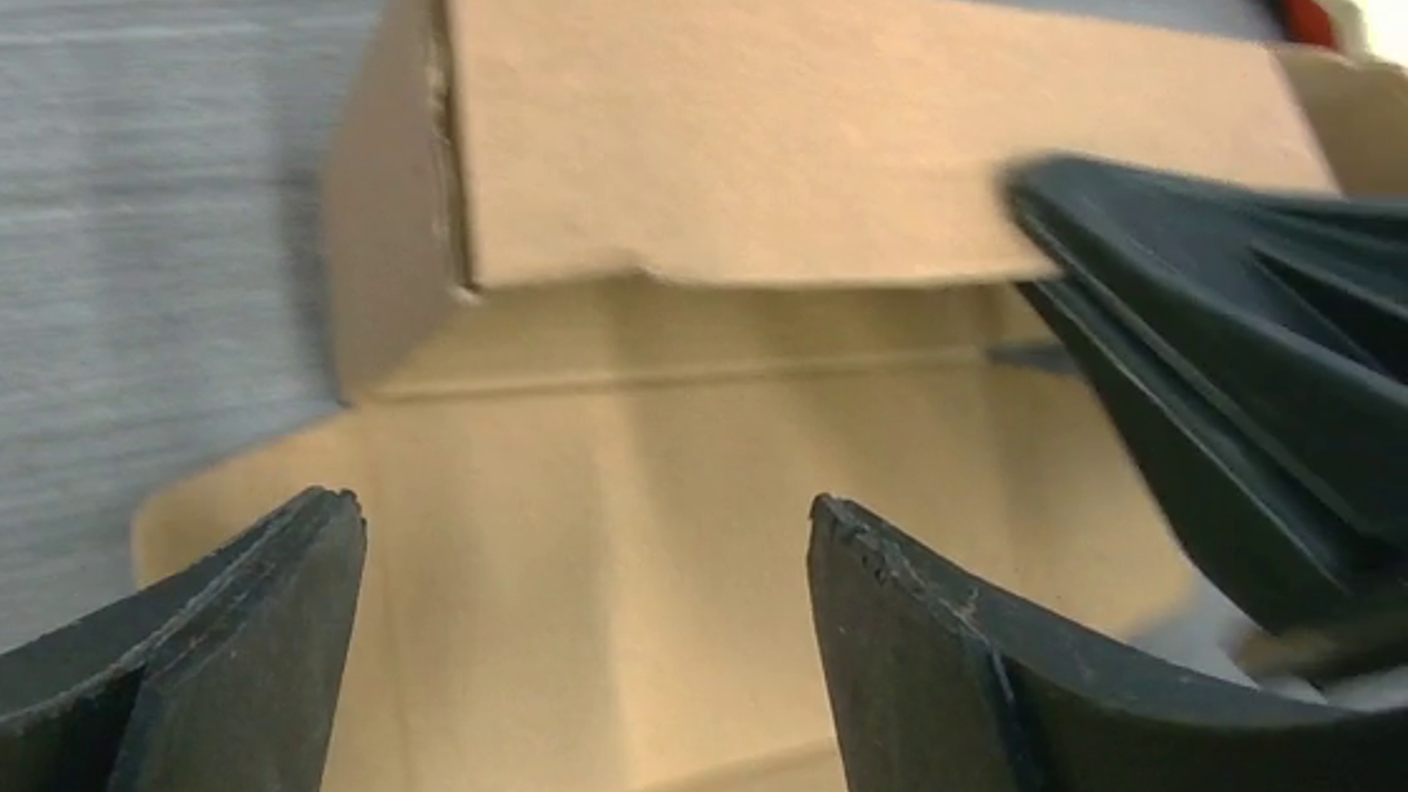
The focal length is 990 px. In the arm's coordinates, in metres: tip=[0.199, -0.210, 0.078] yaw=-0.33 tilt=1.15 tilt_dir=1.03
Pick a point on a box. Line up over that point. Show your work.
Box: pixel (672, 242)
Going straight down, the gripper lands at: (461, 551)
Error right in the picture ~ 0.001 m
Error up in the picture ~ 0.034 m
Picture right, in the arm's axes = (cos(yaw), sin(yaw)) = (cos(-0.33), sin(-0.33)) = (0.946, -0.324)
Picture up, in the arm's axes = (-sin(yaw), cos(yaw)) = (0.324, 0.946)
Move = error right * picture right + error up * picture up = 0.001 * (0.946, -0.324) + 0.034 * (0.324, 0.946) = (0.012, 0.032) m
New position = tip + move = (0.199, -0.210) + (0.012, 0.032) = (0.211, -0.178) m
Distance to move = sqrt(0.012**2 + 0.032**2) = 0.034 m
Lined up to begin with (within 0.02 m)? 0.034 >= 0.02, so no
